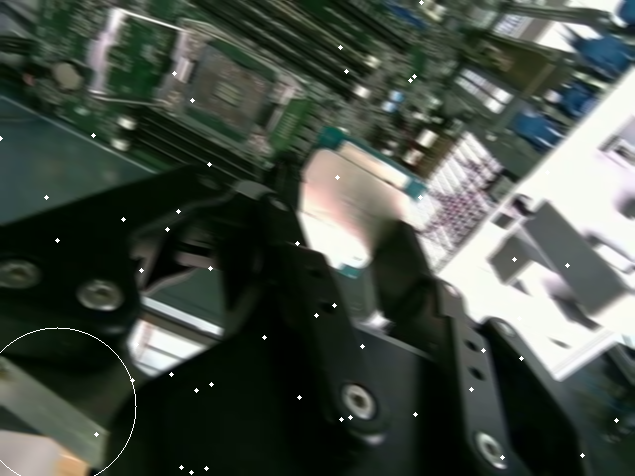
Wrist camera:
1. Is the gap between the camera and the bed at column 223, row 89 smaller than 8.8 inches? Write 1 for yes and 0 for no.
0
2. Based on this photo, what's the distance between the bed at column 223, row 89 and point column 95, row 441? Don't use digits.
Eleven inches
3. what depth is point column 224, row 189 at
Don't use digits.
Four inches
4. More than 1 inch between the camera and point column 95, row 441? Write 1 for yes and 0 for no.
1
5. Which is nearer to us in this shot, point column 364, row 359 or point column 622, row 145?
Point column 364, row 359
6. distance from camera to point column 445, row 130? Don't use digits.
Twelve inches
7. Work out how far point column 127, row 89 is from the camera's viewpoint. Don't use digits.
Twelve inches
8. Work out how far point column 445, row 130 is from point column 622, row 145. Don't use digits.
Six inches
